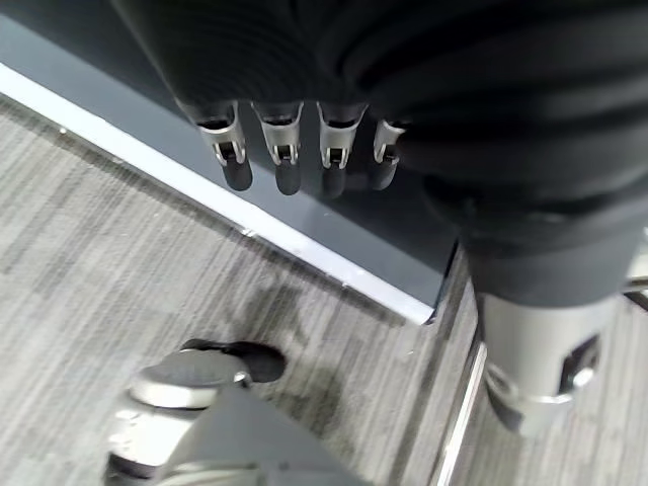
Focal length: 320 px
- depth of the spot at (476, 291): 7.7 cm
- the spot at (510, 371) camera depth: 8.3 cm
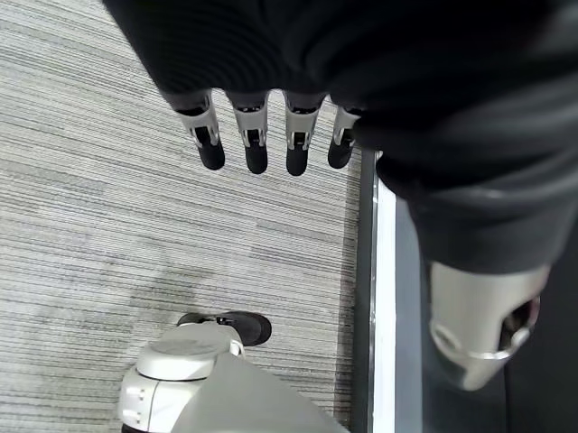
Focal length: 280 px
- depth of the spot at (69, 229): 53.6 cm
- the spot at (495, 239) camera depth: 5.4 cm
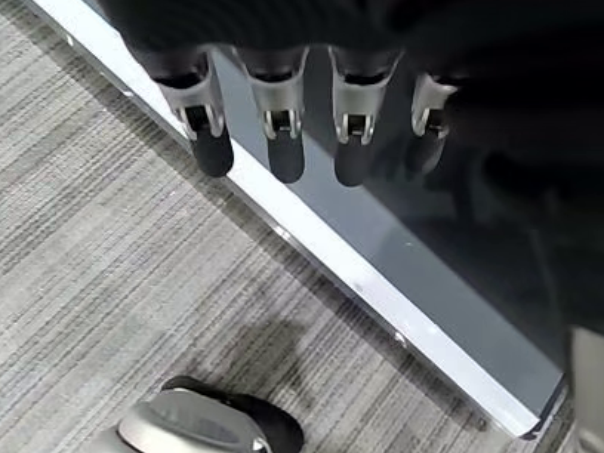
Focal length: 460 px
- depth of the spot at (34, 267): 59.1 cm
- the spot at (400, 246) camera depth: 50.4 cm
